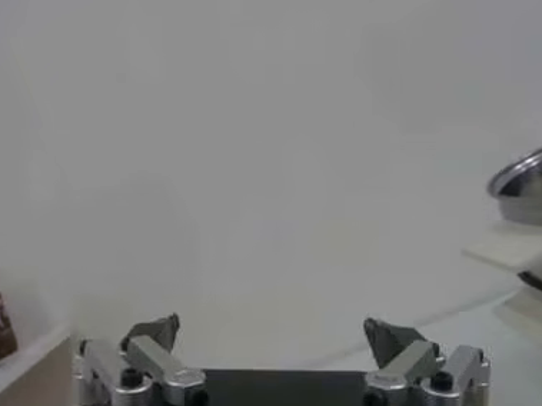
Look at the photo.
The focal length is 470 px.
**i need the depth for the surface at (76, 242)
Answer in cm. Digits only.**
71.3

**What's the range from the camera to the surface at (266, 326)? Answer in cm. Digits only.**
72.0

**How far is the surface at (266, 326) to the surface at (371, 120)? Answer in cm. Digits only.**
34.3

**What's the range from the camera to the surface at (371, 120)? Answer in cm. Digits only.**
67.6

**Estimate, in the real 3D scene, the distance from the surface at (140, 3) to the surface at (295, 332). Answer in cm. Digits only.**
53.5

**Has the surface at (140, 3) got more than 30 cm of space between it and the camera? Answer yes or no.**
yes

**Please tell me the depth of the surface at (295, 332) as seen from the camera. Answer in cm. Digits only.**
72.0

